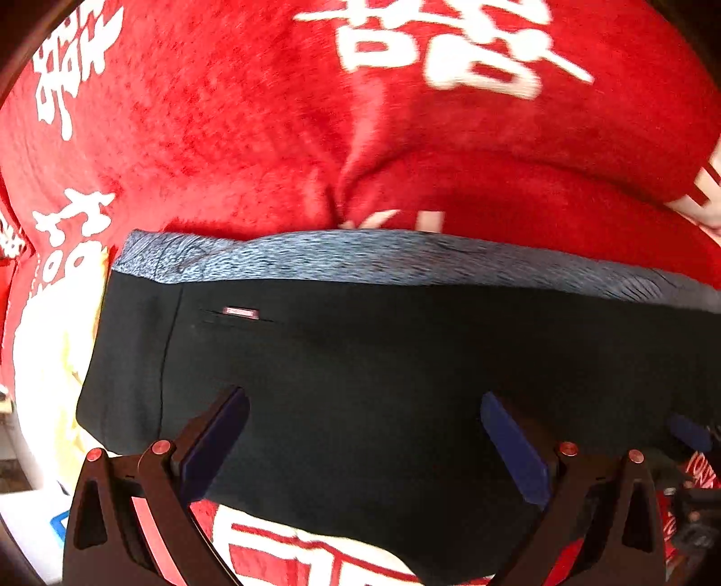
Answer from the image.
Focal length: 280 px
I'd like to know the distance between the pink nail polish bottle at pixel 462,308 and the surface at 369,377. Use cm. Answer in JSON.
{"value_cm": null}
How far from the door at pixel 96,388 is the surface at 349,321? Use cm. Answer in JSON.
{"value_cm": null}
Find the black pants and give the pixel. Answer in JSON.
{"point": [382, 357]}
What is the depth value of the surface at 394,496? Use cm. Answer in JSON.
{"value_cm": 12.8}
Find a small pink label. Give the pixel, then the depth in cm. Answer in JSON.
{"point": [242, 312], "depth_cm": 18.0}
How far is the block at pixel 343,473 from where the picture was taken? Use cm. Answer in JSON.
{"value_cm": null}
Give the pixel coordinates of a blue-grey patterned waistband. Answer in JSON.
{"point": [360, 257]}
